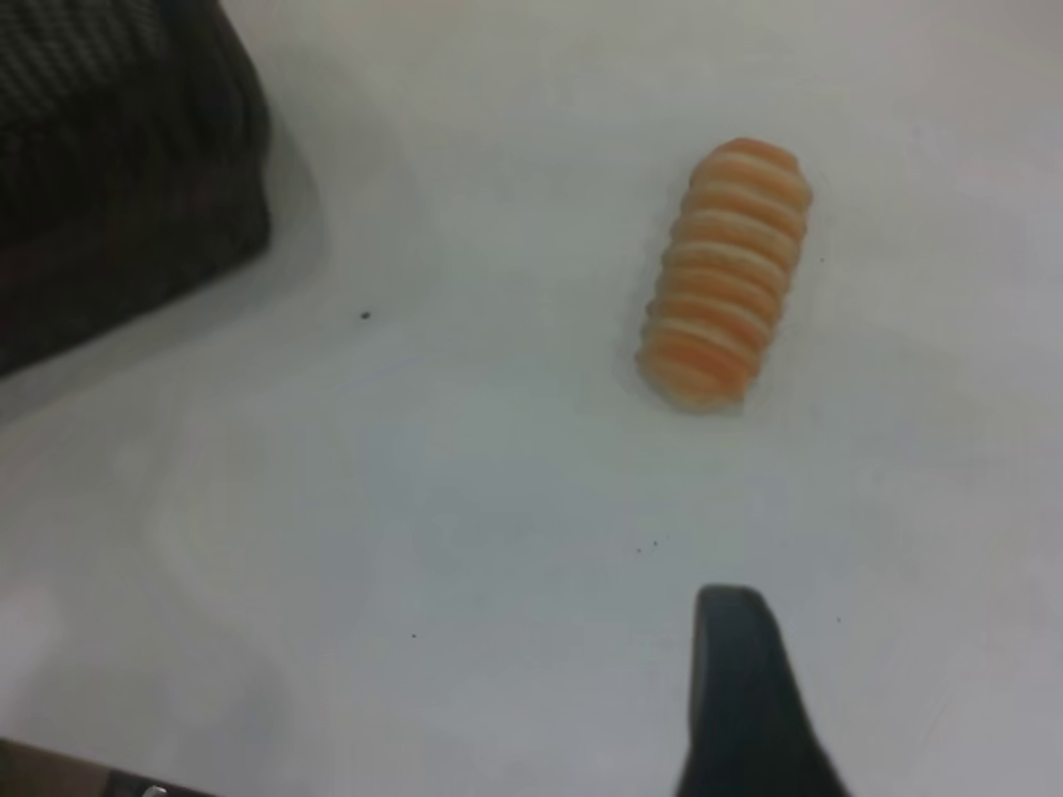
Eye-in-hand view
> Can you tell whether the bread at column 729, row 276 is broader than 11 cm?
nope
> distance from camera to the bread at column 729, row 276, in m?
0.482 m
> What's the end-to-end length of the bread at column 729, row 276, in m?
0.147 m
